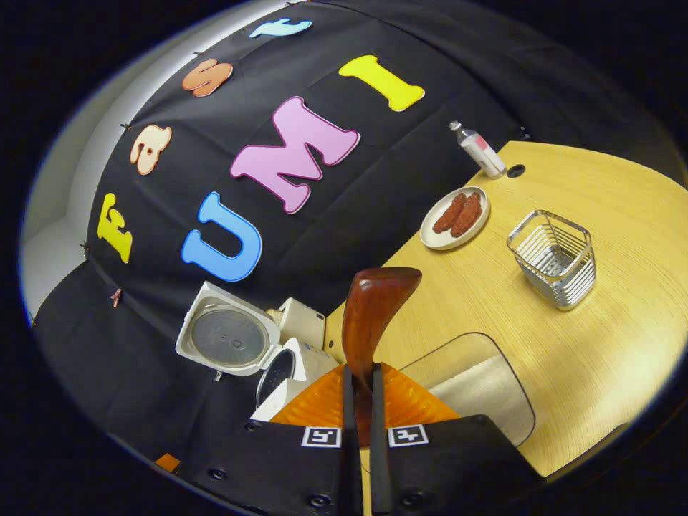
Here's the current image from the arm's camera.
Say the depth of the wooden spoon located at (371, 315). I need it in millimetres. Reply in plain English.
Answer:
The depth of the wooden spoon located at (371, 315) is 99 mm.
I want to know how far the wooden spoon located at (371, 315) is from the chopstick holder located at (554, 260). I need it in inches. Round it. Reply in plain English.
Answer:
The estimated distance from the chopstick holder located at (554, 260) to the wooden spoon located at (371, 315) is 11 in.
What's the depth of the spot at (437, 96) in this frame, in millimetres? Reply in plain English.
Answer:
Seen from the camera, the spot at (437, 96) lies at a depth of 538 mm.
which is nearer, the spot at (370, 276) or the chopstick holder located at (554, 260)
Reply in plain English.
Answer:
Comparing how far the spot at (370, 276) and the chopstick holder located at (554, 260) are from the camera, the nearer is the spot at (370, 276).
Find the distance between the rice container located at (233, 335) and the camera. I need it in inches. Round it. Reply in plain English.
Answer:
The rice container located at (233, 335) has a depth from the camera of 18 in.
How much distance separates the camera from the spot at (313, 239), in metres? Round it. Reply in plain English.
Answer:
In camera coordinates, the spot at (313, 239) has a depth of 0.77 m.
